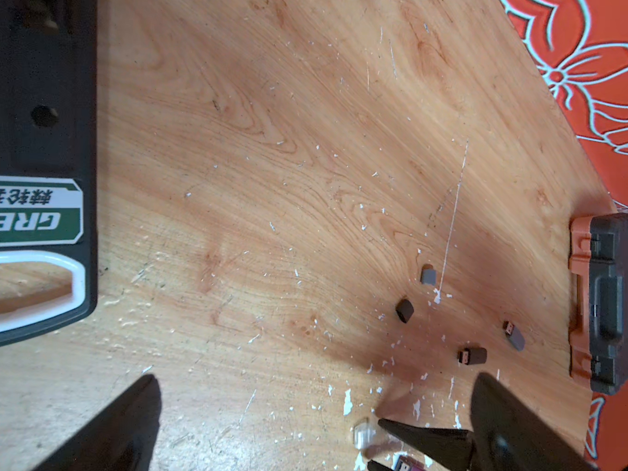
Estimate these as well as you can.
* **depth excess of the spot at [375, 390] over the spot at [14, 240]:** 152 millimeters
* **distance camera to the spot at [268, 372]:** 232 millimeters
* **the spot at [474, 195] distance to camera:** 368 millimeters
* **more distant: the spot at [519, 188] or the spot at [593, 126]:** the spot at [593, 126]
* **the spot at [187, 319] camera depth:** 199 millimeters
